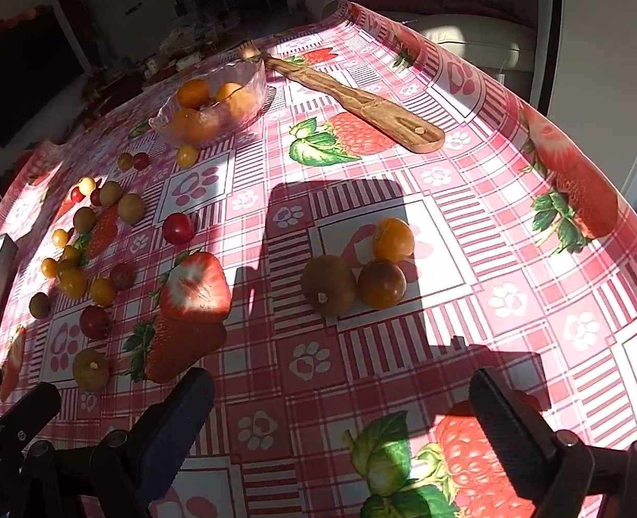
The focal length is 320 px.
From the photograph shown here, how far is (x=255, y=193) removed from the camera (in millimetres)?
219

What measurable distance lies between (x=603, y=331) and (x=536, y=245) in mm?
58

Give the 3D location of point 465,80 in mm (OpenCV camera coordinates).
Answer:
(108, -138, 195)

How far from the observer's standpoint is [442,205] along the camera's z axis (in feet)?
0.566

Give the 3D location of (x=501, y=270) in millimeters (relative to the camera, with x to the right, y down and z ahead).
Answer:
(89, 5, 137)

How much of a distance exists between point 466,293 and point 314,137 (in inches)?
6.76

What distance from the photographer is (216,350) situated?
15.3 cm

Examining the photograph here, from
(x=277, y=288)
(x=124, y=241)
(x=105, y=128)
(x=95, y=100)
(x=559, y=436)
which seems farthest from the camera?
(x=95, y=100)

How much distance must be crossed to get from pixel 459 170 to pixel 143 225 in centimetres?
24.6

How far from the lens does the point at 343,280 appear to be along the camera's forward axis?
141 millimetres

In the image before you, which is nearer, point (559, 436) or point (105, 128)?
point (559, 436)

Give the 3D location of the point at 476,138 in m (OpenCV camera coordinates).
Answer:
(0.106, -0.085, 0.188)

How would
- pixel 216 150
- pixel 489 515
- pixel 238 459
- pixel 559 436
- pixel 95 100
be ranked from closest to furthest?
pixel 559 436 → pixel 489 515 → pixel 238 459 → pixel 216 150 → pixel 95 100

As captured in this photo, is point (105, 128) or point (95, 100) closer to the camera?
point (105, 128)

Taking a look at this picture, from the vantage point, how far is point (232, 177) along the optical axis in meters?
0.238

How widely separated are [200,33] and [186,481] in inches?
90.46

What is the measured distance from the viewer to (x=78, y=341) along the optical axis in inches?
7.30

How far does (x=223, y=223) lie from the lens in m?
0.209

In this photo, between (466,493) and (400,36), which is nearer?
(466,493)

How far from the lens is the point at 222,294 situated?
0.569 feet

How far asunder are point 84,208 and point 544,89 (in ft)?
2.823

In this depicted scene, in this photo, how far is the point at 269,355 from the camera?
145 millimetres

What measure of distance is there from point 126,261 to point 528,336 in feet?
0.881
